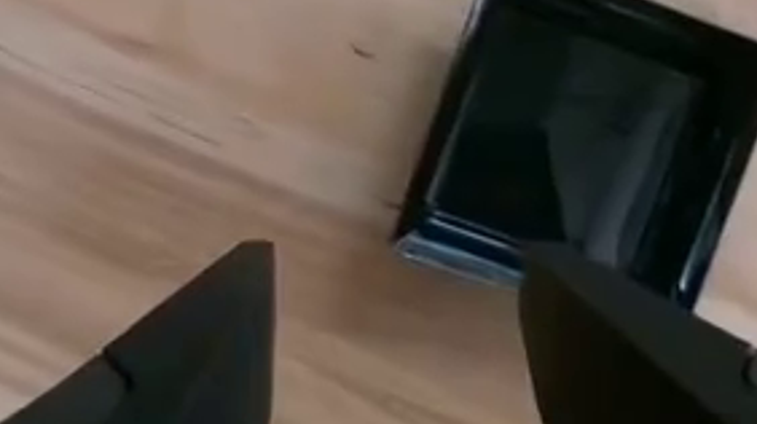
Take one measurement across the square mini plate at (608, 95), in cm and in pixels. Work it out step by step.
Physical span: about 6.1 cm
Opposite edges: (444, 96), (728, 203)
Span in pixels = sqrt((728 - 444)^2 + (203 - 96)^2) = 303 px
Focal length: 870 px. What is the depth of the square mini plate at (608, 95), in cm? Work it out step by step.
Depth = focal length * physical span / span in pixels = 870 * 6.1 / 303 = 17.5 cm
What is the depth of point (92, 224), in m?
0.173
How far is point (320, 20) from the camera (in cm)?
17.3
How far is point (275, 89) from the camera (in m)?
0.174
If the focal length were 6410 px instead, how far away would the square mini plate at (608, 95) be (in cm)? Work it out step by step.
Depth = focal length * physical span / span in pixels = 6410 * 6.1 / 303 = 129.0 cm
